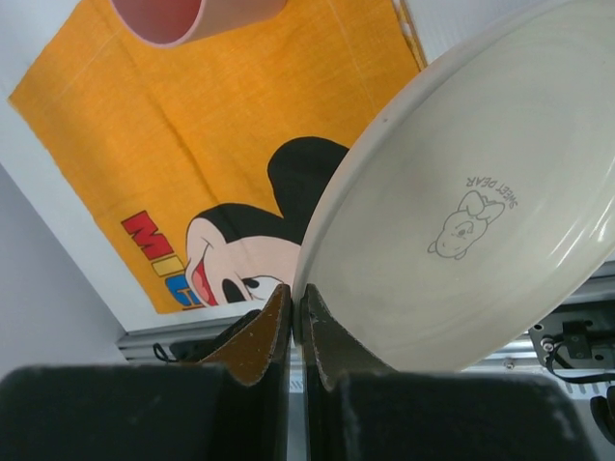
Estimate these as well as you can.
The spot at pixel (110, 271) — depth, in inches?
It's 27.1 in away.
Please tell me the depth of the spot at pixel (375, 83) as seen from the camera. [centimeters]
Somewhere near 32.5 cm.
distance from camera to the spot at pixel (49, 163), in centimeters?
Close to 60.9 cm.
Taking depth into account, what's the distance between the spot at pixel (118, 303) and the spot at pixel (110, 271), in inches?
Roughly 3.4 in in a straight line.
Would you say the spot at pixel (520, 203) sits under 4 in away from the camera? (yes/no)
No.
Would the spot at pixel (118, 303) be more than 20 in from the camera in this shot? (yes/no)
Yes.
